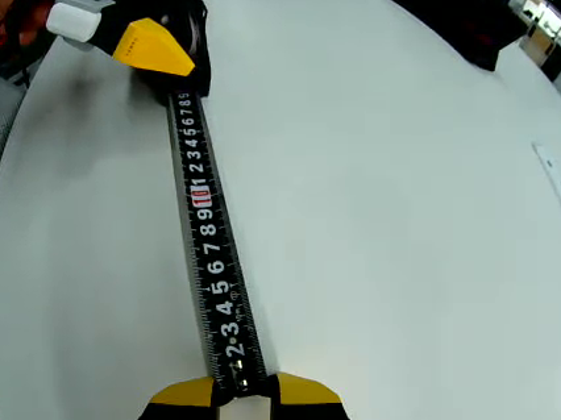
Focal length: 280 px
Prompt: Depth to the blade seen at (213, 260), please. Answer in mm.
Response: 119 millimetres

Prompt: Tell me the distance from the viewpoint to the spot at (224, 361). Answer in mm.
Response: 100 millimetres

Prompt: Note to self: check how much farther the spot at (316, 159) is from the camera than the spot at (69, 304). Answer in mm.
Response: 58 millimetres

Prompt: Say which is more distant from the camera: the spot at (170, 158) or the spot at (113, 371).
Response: The spot at (170, 158)

